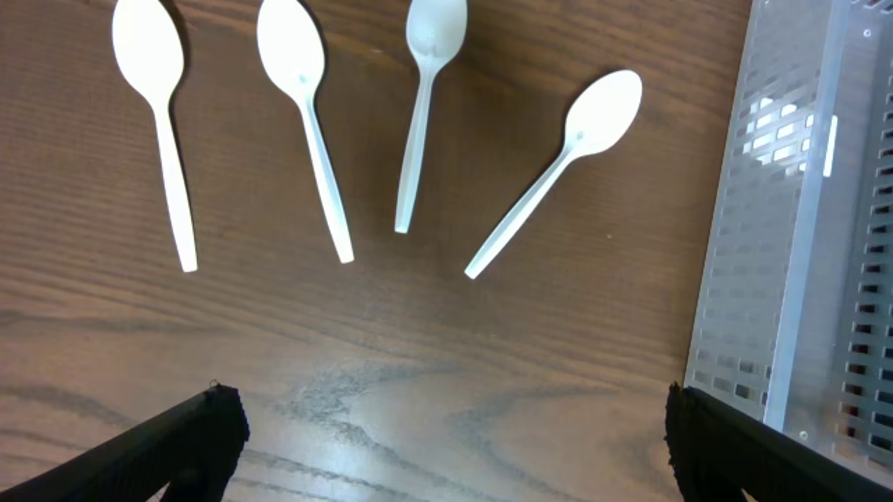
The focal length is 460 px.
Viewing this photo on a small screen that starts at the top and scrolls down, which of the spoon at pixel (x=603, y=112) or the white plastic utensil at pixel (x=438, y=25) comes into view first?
the white plastic utensil
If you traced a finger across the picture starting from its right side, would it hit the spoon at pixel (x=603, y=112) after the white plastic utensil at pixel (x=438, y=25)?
no
